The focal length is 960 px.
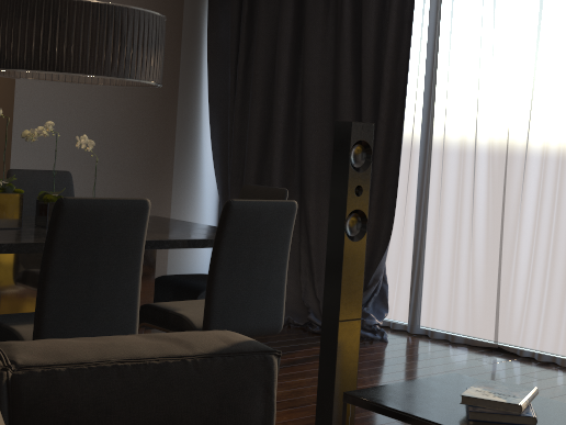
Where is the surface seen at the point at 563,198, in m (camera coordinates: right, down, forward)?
(1.64, -0.08, 5.54)

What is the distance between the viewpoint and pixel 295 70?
6.83m

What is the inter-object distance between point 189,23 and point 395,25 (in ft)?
6.13

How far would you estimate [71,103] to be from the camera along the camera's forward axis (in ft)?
21.9

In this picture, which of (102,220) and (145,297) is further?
(145,297)

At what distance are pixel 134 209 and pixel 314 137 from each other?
3.34 m

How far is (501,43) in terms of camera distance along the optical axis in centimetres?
586

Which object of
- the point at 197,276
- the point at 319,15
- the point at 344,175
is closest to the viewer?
the point at 344,175

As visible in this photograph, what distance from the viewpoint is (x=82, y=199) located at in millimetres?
3325

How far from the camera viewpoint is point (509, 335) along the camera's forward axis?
5.82 meters

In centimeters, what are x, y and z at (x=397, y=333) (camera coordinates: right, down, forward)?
(76, 79, 636)

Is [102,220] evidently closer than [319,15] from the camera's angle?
Yes

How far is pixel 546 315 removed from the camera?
18.4ft

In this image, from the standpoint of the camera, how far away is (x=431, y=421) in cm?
228

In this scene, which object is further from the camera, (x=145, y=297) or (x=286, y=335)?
(x=286, y=335)

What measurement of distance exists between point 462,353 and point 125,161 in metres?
2.81

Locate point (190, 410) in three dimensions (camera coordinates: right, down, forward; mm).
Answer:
(-222, 475, 2379)

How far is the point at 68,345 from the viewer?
237cm

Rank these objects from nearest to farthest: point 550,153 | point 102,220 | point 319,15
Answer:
point 102,220
point 550,153
point 319,15

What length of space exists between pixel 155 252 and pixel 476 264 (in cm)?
226

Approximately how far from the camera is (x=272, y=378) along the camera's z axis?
8.28 ft

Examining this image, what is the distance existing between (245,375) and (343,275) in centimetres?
48

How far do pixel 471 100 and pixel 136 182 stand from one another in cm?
257
